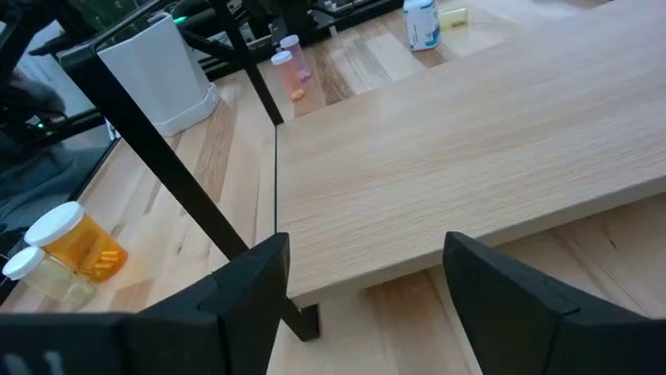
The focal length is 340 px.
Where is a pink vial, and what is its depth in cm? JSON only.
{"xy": [289, 45], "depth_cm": 44.4}
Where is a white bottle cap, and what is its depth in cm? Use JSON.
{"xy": [60, 219], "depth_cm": 28.3}
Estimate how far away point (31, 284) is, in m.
0.28
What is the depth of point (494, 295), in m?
0.08
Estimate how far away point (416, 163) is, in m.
0.23
